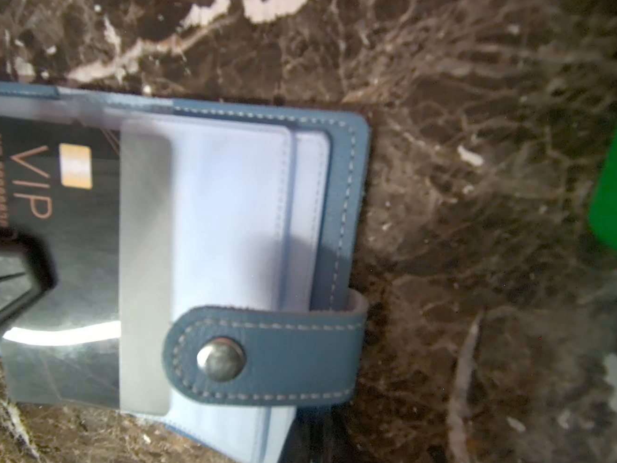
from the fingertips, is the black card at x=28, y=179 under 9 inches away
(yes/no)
Yes

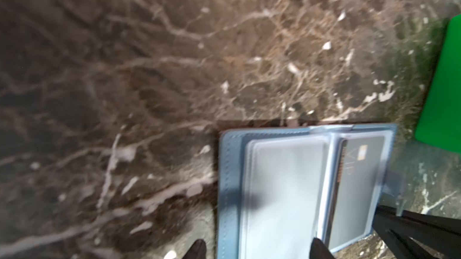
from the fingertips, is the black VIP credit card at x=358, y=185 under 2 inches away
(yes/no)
No

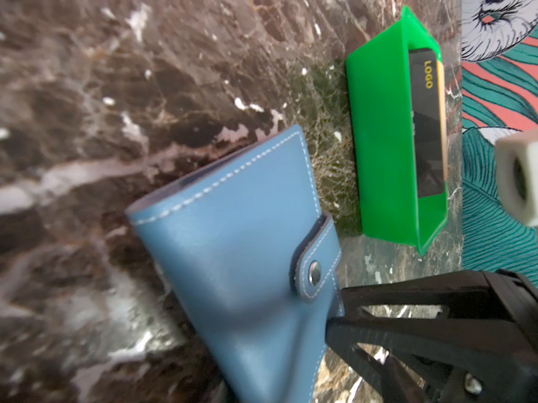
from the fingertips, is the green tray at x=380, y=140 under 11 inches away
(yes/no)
Yes

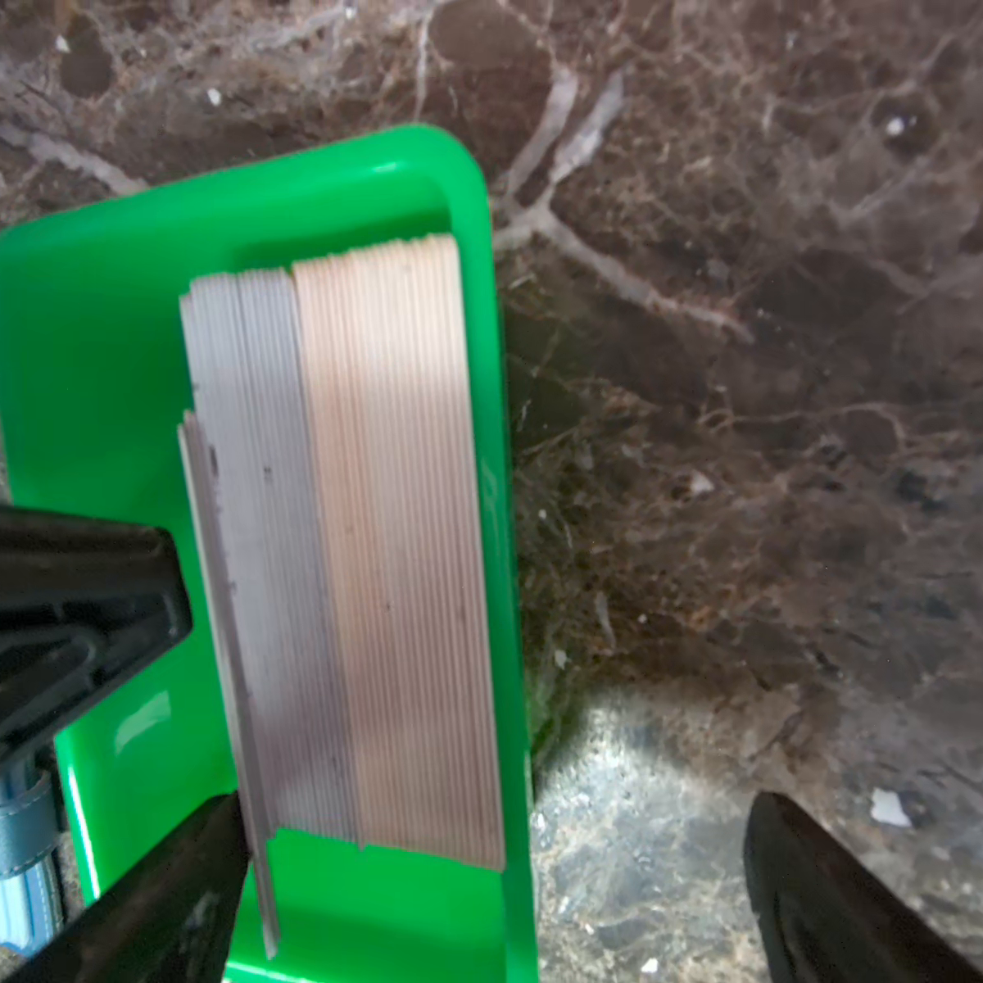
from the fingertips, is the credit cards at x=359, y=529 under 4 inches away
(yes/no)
Yes

